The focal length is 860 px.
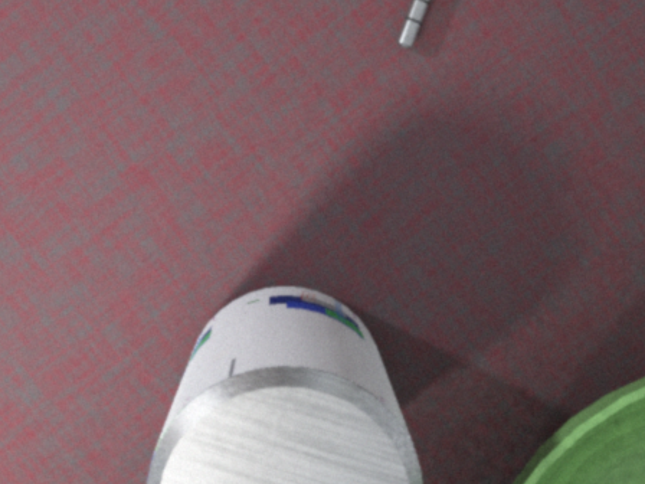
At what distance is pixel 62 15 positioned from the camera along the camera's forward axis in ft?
1.013

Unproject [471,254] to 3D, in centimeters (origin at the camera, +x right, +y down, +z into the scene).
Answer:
(5.7, 0.5, 32.9)

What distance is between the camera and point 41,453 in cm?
33.4

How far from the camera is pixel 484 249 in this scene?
0.329 meters

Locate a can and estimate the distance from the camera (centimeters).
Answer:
(284, 458), 22.2 centimeters

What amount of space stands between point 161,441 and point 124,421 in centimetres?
11.6

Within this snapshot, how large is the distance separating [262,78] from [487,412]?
0.510 ft

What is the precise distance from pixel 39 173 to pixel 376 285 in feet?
0.435

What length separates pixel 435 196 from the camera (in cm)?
32.5

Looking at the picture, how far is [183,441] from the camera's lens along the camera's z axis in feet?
0.724

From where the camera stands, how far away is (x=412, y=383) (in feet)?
1.101

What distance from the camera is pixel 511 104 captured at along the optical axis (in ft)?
1.051

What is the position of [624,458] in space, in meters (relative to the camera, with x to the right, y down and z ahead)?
(0.119, 0.085, 0.339)

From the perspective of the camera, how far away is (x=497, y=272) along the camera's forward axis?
33.0 cm
